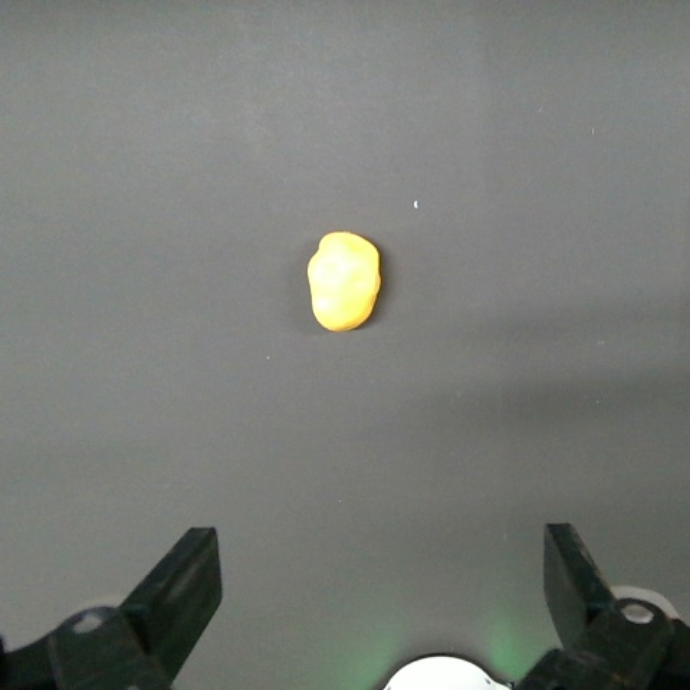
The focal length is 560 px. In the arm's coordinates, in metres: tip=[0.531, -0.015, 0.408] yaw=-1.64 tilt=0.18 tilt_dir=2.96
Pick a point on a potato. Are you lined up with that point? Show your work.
Potato: at (345, 283)
Going straight down, the gripper lands at: (415, 306)
Error right in the picture ≈ -0.062 m
Error up in the picture ≈ 0.032 m
Picture right, in the arm's axes = (cos(yaw), sin(yaw)) = (cos(-1.64), sin(-1.64)) = (-0.069, -0.998)
Picture up, in the arm's axes = (-sin(yaw), cos(yaw)) = (0.998, -0.069)
Move = error right × picture right + error up × picture up = -0.062 × (-0.069, -0.998) + 0.032 × (0.998, -0.069) = (0.036, 0.060) m
Target = tip + move = (0.531, -0.015) + (0.036, 0.060) = (0.567, 0.045) m
Distance to move = √(0.036² + 0.060²) = 0.070 m
Lined up (within 0.02 m)? 0.070 ≥ 0.02, so no
